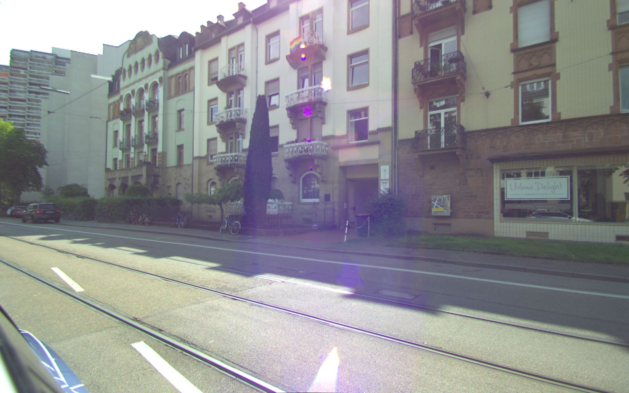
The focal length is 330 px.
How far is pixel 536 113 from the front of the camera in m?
19.1

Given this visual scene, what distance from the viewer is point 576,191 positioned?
1383 cm

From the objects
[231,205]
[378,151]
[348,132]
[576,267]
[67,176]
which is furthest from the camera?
[67,176]

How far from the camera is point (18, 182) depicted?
45.9m

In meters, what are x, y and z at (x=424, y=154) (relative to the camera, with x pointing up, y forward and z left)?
(2.03, 16.66, -5.85)

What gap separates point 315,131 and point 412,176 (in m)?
7.28

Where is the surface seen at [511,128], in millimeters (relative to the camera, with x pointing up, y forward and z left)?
(2992, 15098, -9312)

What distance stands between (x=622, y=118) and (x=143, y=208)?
1162 inches

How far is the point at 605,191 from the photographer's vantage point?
17.2m

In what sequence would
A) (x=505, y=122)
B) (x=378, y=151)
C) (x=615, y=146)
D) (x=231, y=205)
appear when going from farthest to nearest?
(x=231, y=205)
(x=378, y=151)
(x=505, y=122)
(x=615, y=146)

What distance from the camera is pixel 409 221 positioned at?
17795 millimetres

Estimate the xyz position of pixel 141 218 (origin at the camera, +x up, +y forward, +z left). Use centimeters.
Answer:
(-162, 2363, 1219)

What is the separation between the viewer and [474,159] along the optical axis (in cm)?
1601

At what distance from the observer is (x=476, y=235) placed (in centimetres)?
1326

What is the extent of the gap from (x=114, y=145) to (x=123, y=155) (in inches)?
174

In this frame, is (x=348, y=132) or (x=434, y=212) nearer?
(x=434, y=212)

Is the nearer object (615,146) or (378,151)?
(615,146)

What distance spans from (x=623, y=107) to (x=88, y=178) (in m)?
55.6

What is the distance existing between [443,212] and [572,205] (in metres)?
5.10

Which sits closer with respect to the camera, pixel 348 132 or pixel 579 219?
pixel 579 219

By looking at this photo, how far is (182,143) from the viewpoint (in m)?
31.9

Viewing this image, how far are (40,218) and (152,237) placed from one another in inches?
731

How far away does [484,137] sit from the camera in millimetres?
15735
